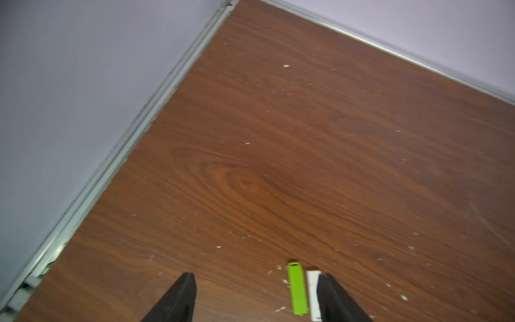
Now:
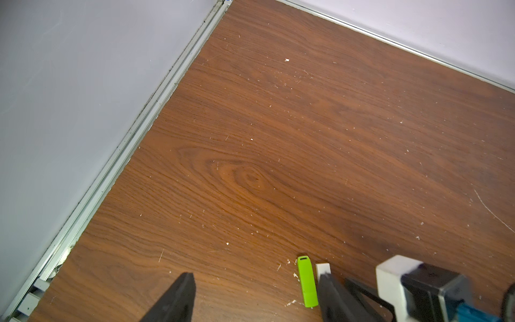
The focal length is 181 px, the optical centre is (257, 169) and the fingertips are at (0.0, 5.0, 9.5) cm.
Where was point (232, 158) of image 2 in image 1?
[227, 161]
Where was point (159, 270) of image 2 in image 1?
[149, 271]
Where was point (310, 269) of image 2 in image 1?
[300, 275]
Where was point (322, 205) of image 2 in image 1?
[316, 211]
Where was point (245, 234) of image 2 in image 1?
[237, 238]
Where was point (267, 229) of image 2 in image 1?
[259, 234]
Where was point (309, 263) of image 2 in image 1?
[300, 270]
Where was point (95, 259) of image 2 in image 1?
[86, 258]
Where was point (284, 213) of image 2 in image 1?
[277, 219]
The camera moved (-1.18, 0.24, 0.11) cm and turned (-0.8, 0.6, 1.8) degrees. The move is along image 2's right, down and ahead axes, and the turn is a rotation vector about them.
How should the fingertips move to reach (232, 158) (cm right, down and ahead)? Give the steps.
Same point in image 1: (227, 161)
Lens distortion: small
Without the rotation = (227, 161) rotated by (0.8, -0.6, -1.8) degrees = (225, 159)
Parallax in x = 225 - 232 = -7 px, too small to triangulate
Estimated depth ≈ 28.9 cm
Right of the camera = (x - centre x) * depth / focal length = (232 - 257) * 28.9 / 181 = -4.0 cm
Down from the camera = (y - centre y) * depth / focal length = (158 - 169) * 28.9 / 181 = -1.8 cm
Offset = (right, down, depth) - fingertips = (-4.0, -1.8, 28.9) - (0.0, 5.0, 9.5) = (-4.0, -6.8, 19.4) cm
Between the fingers? no
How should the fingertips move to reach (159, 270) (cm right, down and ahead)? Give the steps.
Same point in image 1: (149, 271)
Lens distortion: small
Without the rotation = (149, 271) rotated by (0.8, -0.6, -1.8) degrees = (151, 272)
Parallax in x = 151 - 159 = -8 px, too small to triangulate
Estimated depth ≈ 23.8 cm
Right of the camera ≈ -12.9 cm
Down from the camera ≈ 12.4 cm
Offset = (right, down, depth) - fingertips = (-12.9, 12.4, 23.8) - (0.0, 5.0, 9.5) = (-12.9, 7.4, 14.3) cm
Between the fingers? no
